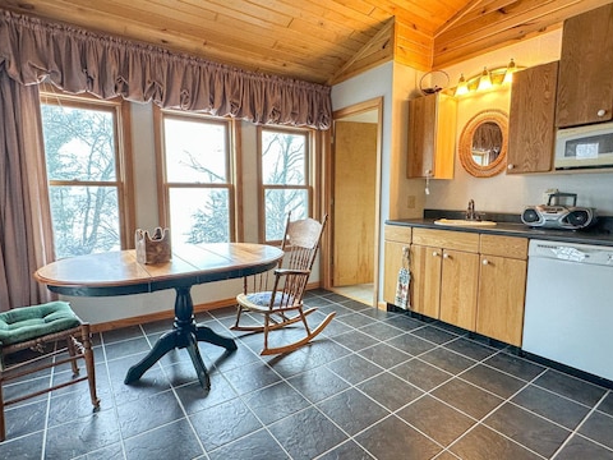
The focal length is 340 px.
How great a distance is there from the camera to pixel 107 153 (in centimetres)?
278

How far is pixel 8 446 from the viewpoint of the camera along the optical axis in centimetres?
151

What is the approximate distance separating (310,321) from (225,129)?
6.66 ft

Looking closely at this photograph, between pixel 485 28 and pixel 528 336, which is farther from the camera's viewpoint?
pixel 485 28

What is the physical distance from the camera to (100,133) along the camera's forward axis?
2743 mm

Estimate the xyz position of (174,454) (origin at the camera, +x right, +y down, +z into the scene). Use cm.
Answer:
(-58, 98, 148)

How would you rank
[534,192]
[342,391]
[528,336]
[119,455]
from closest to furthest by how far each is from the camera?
[119,455], [342,391], [528,336], [534,192]

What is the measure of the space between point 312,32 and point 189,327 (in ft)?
8.86

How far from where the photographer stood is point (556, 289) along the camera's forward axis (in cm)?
213

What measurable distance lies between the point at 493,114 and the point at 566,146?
2.45 ft

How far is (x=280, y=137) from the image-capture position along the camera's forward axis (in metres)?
3.76

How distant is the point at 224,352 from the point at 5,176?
192 centimetres

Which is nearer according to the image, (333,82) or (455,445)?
(455,445)

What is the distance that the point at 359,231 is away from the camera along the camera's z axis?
4293mm

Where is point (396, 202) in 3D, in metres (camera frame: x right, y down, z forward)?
(0.87, -0.27, 3.30)

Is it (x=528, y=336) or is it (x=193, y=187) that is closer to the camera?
(x=528, y=336)

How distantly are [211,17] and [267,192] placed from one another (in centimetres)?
166

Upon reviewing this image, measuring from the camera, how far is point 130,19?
8.38 ft

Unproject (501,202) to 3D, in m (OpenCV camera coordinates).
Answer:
(1.69, -0.24, 2.96)

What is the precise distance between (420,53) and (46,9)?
120 inches

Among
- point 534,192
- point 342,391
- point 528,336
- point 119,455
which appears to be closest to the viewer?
point 119,455

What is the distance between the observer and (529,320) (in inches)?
89.9

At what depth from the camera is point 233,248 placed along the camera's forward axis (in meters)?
2.50
